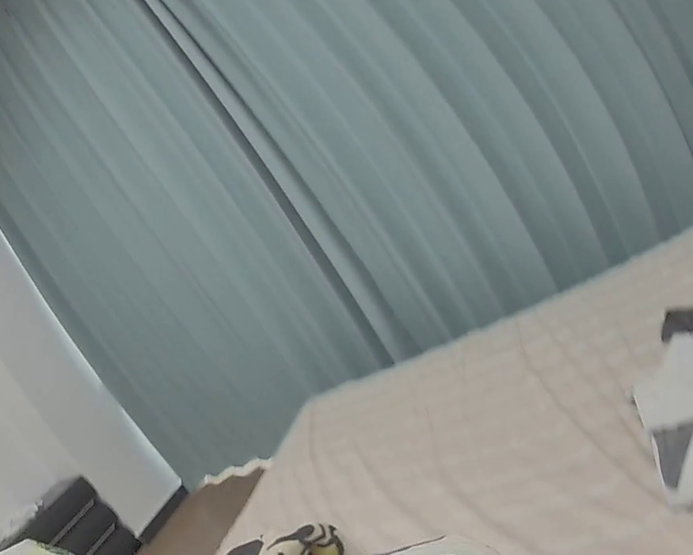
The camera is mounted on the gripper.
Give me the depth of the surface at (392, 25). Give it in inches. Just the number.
48.2
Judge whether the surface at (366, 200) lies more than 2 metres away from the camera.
No.
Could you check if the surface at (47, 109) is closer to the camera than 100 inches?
Yes.
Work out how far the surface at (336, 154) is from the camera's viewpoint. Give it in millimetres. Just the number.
1384
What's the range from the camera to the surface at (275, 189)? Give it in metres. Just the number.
1.468
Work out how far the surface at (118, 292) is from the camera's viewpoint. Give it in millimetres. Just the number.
1797
